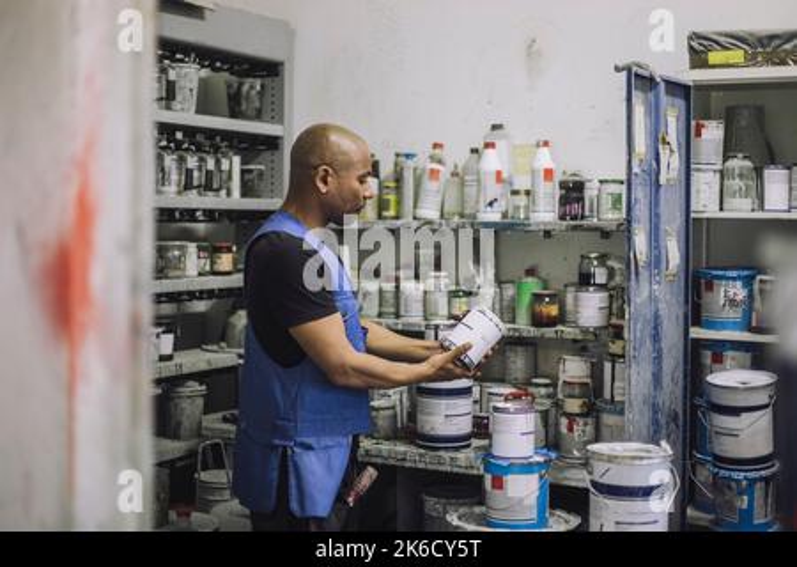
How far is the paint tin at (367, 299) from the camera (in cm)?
428.9
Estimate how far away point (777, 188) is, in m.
3.709
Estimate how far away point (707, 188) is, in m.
3.828
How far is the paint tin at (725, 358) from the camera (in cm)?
386.9
